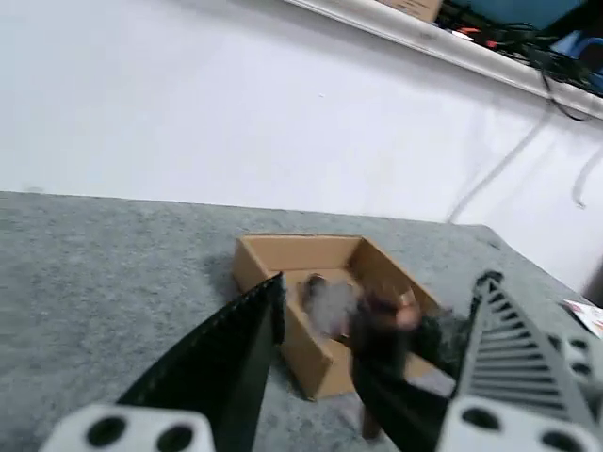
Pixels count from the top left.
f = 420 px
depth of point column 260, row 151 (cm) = 51.2
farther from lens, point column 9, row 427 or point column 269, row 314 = point column 9, row 427
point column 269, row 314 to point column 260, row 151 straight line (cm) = 41.4
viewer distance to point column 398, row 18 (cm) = 47.2
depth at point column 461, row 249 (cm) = 63.7
